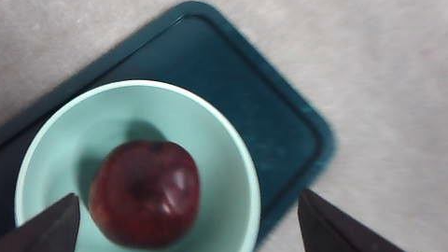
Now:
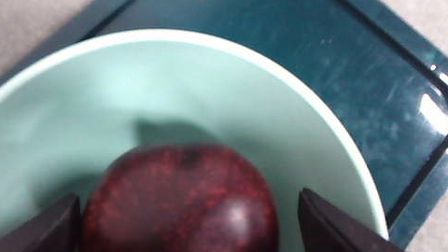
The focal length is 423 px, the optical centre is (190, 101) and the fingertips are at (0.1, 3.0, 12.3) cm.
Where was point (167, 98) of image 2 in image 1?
[148, 118]
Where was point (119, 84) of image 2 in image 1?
[122, 107]
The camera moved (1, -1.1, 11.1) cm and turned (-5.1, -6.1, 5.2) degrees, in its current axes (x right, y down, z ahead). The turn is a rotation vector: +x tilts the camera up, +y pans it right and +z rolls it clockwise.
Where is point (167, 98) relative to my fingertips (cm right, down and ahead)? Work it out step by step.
Same point in image 1: (148, 118)
Lens distortion: small
With the camera's turn undone = (148, 118) rotated by (5.1, 6.1, -5.2) degrees = (193, 82)
Shift in x = 193 - 167 = 26 px
Pixels from centre = 193 - 190 = 3 px
Depth = (focal length × move right - pixels from centre × move ahead) / shift = (423 × 1 - 3 × 11.1) / 26 = (423 - 33.3) / 26 = 389.7 / 26 = 15.0 cm
Right of the camera = (x - centre x) × depth / focal length = (167 - 190) × 15.0 / 423 = -0.8 cm
Down from the camera = (y - centre y) × depth / focal length = (98 - 101) × 15.0 / 423 = -0.1 cm
Offset = (right, down, depth) - fingertips = (-0.8, -0.1, 15.0) - (0.1, 3.0, 12.3) = (-0.9, -3.1, 2.7) cm
Between the fingers? no
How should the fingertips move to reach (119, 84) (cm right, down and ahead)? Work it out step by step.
Same point in image 1: (122, 107)
Lens distortion: small
With the camera's turn undone = (122, 107) rotated by (5.1, 6.1, -5.2) degrees = (167, 74)
Shift in x = 167 - 119 = 48 px
Pixels from centre = 167 - 190 = -23 px
Depth = (focal length × move right - pixels from centre × move ahead) / shift = (423 × 1 - (-23) × 11.1) / 48 = (423 - (-255.3)) / 48 = 678.3 / 48 = 14.1 cm
Right of the camera = (x - centre x) × depth / focal length = (119 - 190) × 14.1 / 423 = -2.4 cm
Down from the camera = (y - centre y) × depth / focal length = (84 - 101) × 14.1 / 423 = -0.6 cm
Offset = (right, down, depth) - fingertips = (-2.4, -0.6, 14.1) - (0.1, 3.0, 12.3) = (-2.5, -3.6, 1.8) cm
Between the fingers? no
